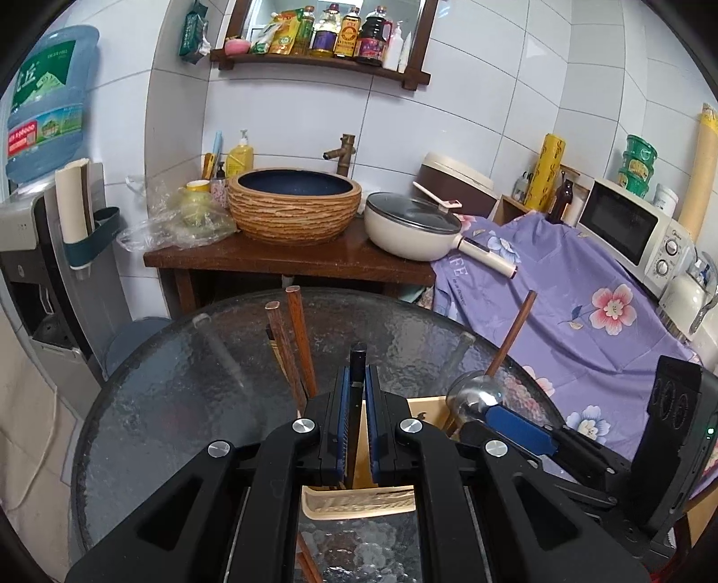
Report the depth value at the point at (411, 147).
~92.8 cm
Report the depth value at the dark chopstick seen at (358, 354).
~12.6 cm
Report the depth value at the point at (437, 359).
~46.8 cm
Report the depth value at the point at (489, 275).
~71.2 cm
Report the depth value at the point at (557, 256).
~76.0 cm
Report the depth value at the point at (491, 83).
~75.9 cm
